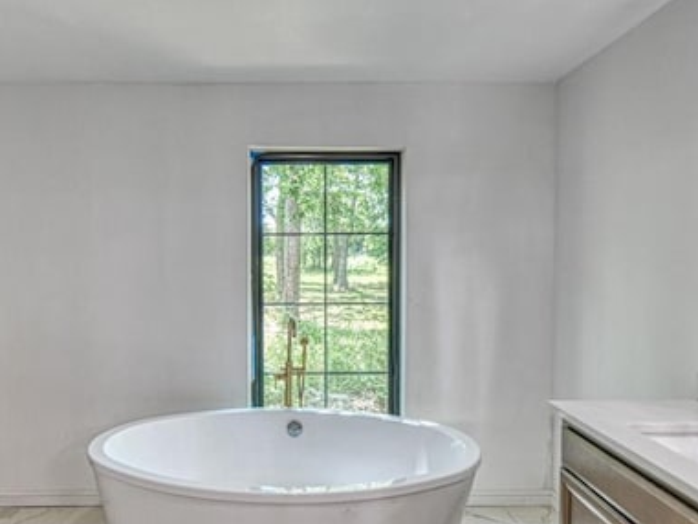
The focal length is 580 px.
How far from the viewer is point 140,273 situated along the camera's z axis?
3208mm

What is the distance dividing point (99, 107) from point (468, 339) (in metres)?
2.48

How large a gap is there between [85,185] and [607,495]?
114 inches

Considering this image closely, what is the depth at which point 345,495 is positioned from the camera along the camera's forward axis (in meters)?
2.00

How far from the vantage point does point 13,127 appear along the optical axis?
3.15 m

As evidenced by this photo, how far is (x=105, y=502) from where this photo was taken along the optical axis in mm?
2193

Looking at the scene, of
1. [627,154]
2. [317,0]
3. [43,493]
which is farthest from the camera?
[43,493]

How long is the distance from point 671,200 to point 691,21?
65 centimetres

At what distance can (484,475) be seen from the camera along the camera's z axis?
338 cm

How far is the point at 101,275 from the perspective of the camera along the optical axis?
126 inches

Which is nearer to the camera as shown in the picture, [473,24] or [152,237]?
[473,24]

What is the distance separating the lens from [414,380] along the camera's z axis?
335cm

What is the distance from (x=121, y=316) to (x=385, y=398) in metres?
1.62

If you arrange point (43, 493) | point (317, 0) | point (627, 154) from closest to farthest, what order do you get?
point (317, 0)
point (627, 154)
point (43, 493)

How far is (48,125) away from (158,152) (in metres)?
0.64

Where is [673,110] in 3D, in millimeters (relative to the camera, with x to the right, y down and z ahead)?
(1231, -577, 2338)

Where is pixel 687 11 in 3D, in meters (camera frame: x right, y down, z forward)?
(1.24, -0.92, 2.26)

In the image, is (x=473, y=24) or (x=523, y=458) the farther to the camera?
(x=523, y=458)

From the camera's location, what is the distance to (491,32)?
2.63 meters

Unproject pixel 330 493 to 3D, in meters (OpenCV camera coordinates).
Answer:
(-0.07, 0.80, 1.99)

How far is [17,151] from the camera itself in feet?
10.3

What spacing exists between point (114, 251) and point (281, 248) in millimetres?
956

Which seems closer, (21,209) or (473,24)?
(473,24)
